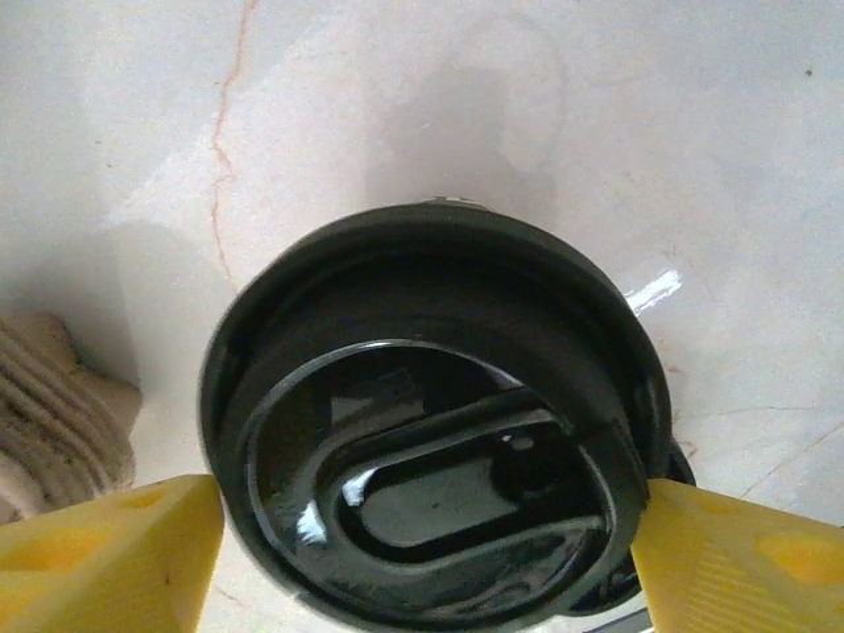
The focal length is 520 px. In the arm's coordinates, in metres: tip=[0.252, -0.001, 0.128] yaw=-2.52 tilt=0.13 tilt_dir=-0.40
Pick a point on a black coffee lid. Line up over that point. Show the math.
Black coffee lid: pixel (427, 422)
Going straight down, the gripper lands at: (426, 501)
Gap right in the picture ≈ 0.000 m
Gap up in the picture ≈ 0.019 m
Picture right, in the arm's axes = (cos(yaw), sin(yaw)) = (cos(-2.52), sin(-2.52)) = (-0.813, -0.582)
Picture up, in the arm's axes = (-sin(yaw), cos(yaw)) = (0.582, -0.813)
Move = gap right × picture right + gap up × picture up = 0.000 × (-0.813, -0.582) + 0.019 × (0.582, -0.813) = (0.011, -0.015) m
Goal = tip + move = (0.252, -0.001) + (0.011, -0.015) = (0.263, -0.016) m
Distance to move = √(0.011² + (-0.015)²) = 0.019 m
Lined up to begin with (within 0.02 m)? 0.019 < 0.02, so yes
